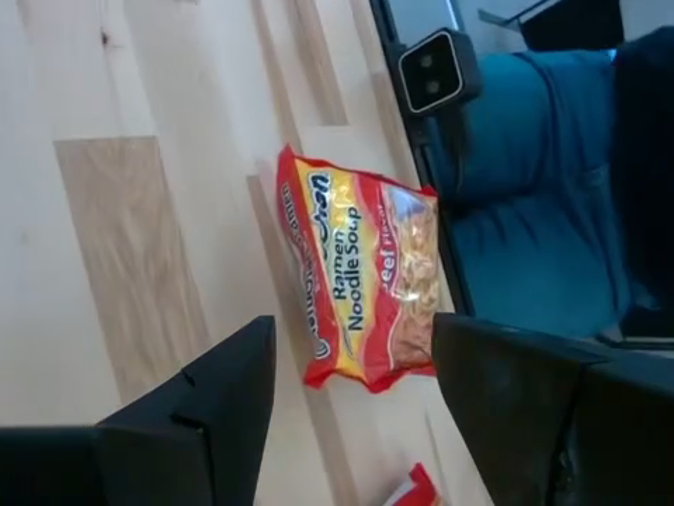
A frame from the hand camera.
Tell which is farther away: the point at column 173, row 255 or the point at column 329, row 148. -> the point at column 329, row 148
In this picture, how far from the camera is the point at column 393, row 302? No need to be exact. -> 25 centimetres
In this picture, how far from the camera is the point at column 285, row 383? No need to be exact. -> 25 centimetres
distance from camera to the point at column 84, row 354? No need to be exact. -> 19 centimetres
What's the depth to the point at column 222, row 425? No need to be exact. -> 7 centimetres
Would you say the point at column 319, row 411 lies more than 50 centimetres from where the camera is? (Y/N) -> N
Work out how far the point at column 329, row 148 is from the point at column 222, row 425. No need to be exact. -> 25 centimetres
